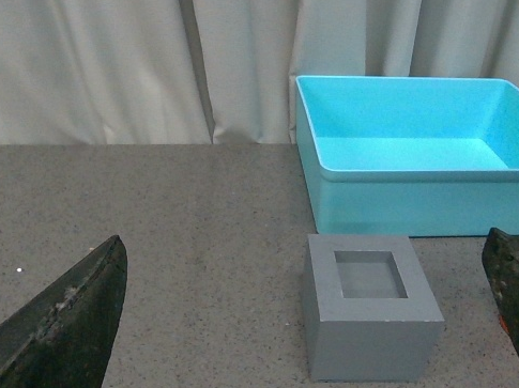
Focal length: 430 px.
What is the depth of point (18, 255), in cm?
45.2
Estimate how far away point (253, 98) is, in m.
0.61
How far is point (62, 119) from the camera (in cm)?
61.7
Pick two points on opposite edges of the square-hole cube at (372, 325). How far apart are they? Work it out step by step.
True size ≈ 11.7 cm
Opposite edges: (372, 236), (372, 381)
Size in pixels = 381 - 236 = 145 px
